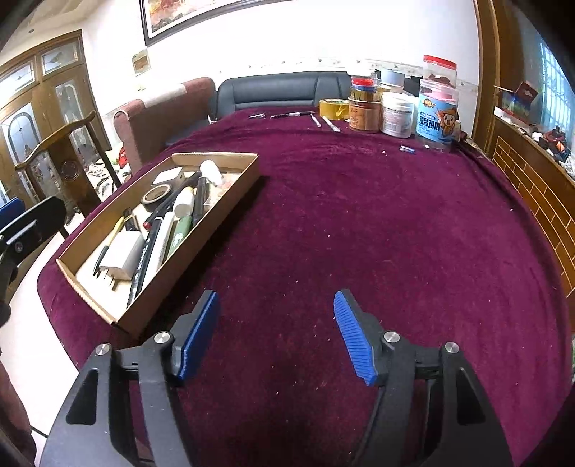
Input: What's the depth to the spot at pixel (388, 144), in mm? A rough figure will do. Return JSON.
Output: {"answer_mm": 405}
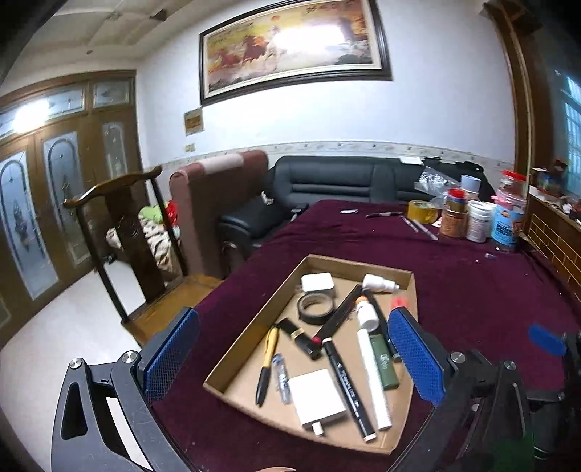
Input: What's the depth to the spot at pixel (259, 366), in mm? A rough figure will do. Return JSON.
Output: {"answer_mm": 246}
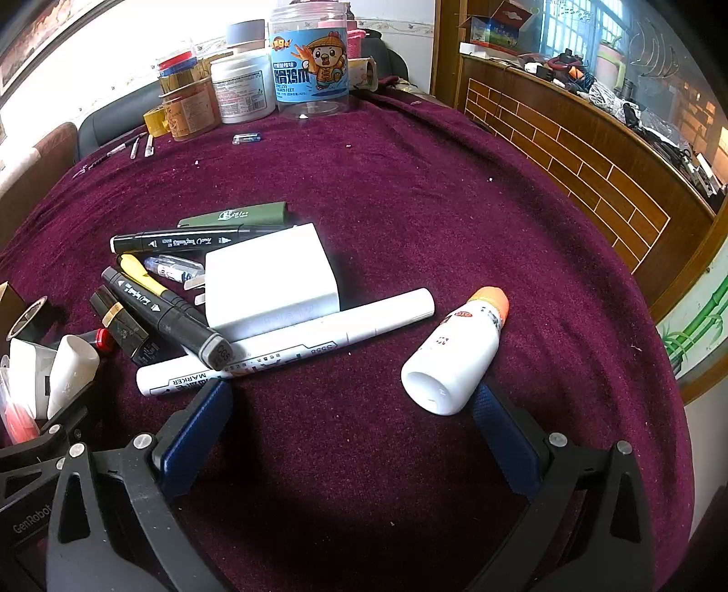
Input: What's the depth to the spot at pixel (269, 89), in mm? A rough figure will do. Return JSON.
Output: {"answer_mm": 294}
